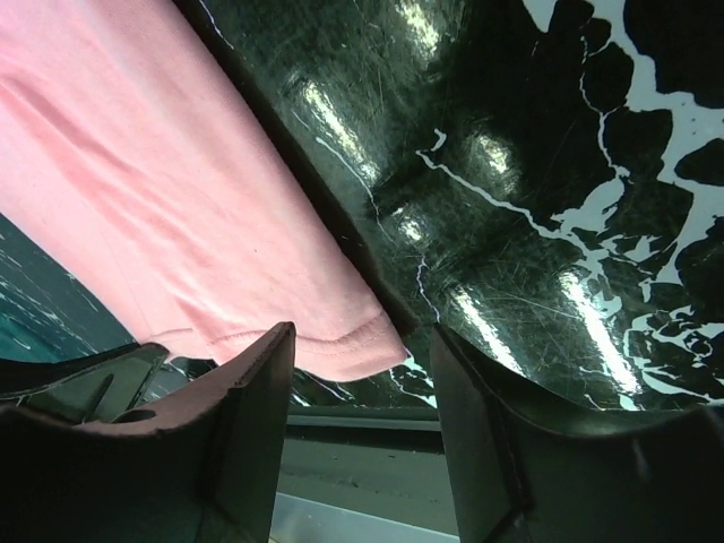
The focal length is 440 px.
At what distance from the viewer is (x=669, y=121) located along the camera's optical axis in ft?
0.298

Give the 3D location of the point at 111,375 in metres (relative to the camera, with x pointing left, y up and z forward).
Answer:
(0.169, -0.066, 0.292)

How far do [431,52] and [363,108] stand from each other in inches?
0.96

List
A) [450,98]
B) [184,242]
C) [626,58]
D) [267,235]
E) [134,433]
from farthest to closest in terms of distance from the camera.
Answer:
[184,242] > [267,235] > [450,98] > [626,58] > [134,433]

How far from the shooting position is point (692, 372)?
13.5 cm

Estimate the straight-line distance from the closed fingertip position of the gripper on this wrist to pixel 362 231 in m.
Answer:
0.035

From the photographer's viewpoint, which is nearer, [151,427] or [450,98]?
[151,427]

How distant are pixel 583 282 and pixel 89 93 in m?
0.173

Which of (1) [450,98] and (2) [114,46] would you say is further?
(2) [114,46]

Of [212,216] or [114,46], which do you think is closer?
[114,46]

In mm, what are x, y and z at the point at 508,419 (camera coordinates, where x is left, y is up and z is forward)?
(-24, -24, 73)

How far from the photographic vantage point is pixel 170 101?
0.138m

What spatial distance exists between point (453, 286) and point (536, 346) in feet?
0.123

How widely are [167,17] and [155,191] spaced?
0.248 ft

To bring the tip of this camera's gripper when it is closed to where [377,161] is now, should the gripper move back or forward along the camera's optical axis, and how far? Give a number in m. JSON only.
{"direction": "back", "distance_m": 0.020}

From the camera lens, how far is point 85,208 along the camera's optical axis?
215 mm

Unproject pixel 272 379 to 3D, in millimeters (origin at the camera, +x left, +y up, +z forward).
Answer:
(24, -26, 113)

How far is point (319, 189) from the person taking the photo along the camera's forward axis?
14.6 cm

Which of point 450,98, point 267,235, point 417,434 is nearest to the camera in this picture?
point 450,98

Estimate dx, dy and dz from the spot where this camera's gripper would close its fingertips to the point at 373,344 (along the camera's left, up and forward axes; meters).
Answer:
(-0.005, -0.009, 0.034)

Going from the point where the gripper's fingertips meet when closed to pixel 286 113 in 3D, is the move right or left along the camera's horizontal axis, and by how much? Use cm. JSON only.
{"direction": "left", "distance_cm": 2.2}

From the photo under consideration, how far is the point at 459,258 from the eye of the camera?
0.142 metres

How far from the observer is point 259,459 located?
0.329 ft

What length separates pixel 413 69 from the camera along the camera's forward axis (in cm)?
10.6

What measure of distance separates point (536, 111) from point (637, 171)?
0.027 meters

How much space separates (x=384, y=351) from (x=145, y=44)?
13.5cm

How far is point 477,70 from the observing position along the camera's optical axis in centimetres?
10.0
